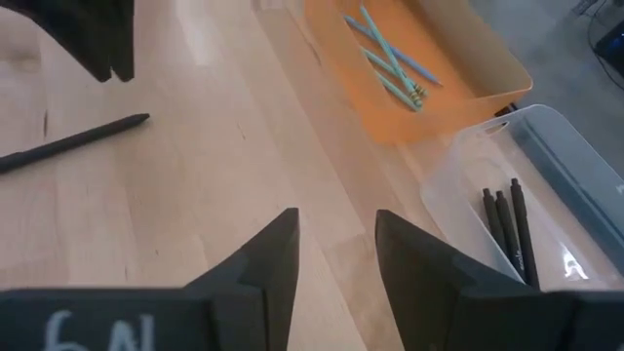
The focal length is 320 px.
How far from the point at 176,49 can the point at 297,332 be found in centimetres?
33.0

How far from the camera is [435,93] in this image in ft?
1.353

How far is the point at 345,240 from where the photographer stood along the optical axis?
0.966 ft

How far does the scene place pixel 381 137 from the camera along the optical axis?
34.6 centimetres

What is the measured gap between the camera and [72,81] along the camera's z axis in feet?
1.048

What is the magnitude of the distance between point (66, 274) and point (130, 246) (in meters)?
0.046

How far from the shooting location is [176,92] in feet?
1.106

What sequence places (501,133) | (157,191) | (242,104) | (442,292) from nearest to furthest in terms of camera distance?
(442,292) < (157,191) < (242,104) < (501,133)

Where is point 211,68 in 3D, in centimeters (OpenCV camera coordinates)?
(-11.3, -12.3, 36.2)

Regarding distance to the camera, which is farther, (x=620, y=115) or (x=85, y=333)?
(x=620, y=115)

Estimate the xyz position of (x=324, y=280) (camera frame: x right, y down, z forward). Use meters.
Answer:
(0.013, 0.090, 0.273)

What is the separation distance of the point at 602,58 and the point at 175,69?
2892 mm

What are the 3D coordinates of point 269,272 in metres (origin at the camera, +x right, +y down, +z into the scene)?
(-0.008, 0.020, 0.064)

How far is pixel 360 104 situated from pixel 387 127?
0.171ft

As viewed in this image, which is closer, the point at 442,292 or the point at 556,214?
the point at 442,292

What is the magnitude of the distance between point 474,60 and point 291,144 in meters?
0.278

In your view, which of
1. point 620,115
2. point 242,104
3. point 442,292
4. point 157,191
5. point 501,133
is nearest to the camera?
point 442,292

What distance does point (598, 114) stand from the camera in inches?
72.41

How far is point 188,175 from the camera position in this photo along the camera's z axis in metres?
0.294

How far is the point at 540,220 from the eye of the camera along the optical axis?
1.136 ft

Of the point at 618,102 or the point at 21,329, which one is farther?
the point at 618,102

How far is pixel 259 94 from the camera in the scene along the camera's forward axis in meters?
0.358

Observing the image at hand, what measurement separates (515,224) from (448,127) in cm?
12.8
